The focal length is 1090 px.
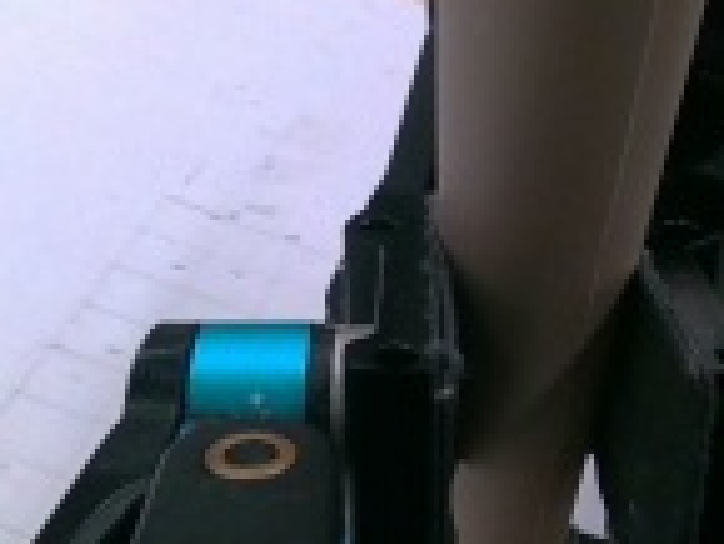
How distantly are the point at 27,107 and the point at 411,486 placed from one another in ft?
1.167

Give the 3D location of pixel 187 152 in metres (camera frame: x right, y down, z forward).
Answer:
(-0.064, -0.045, 0.403)

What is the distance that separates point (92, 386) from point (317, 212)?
0.370ft

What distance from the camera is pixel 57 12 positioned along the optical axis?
45.2cm

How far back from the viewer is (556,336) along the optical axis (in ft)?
0.303

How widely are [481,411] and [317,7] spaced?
425 mm

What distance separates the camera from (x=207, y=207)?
15.10 inches

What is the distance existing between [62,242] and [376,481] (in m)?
0.294

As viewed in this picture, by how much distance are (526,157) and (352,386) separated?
2.1 cm

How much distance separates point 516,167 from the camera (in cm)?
8.2

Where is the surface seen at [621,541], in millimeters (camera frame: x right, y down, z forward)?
(23, 23, 94)

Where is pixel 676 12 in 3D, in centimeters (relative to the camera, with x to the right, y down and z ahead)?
(2.2, -1.8, 7.3)

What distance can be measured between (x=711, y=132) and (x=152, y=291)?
0.220 m

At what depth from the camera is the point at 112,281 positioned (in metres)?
0.347

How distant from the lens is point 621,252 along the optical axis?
0.290 ft

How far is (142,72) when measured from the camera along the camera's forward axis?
1.423 ft

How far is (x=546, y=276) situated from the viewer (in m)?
0.088

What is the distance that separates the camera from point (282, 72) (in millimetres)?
456
